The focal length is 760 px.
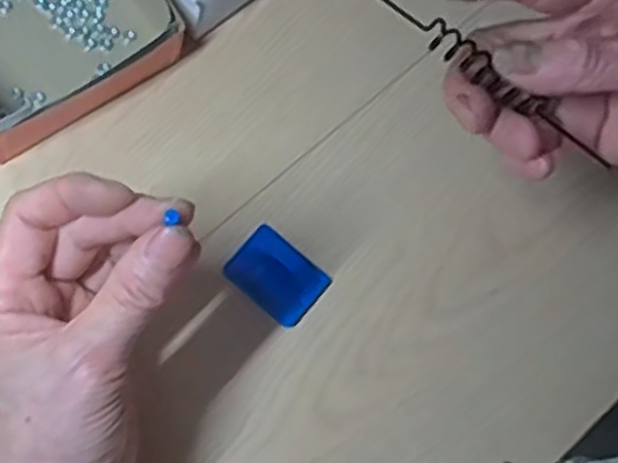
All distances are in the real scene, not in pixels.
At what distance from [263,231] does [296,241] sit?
0.018 metres

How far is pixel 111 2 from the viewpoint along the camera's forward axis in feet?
1.366

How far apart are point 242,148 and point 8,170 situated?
12.5 cm

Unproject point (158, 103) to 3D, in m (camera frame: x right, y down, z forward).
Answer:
(-0.082, -0.070, 0.407)

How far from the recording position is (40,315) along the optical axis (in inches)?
11.16

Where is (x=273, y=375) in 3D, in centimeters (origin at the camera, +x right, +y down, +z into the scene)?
(-1.9, 7.2, 38.4)

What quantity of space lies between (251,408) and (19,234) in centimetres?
15.6

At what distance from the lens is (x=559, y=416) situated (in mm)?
413

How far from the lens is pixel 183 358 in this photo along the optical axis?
0.373 meters

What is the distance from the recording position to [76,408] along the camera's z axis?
0.268 meters

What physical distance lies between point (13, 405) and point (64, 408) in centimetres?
2.2

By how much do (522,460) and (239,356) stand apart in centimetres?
14.5

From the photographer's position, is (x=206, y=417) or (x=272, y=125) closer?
(x=206, y=417)

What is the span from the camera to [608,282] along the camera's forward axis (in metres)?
0.440

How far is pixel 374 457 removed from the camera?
38.2 centimetres

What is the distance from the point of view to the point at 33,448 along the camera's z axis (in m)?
0.268

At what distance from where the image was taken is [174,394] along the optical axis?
0.368 meters

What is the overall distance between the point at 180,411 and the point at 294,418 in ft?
0.185

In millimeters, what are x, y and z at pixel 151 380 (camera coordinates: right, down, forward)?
(-77, 73, 364)
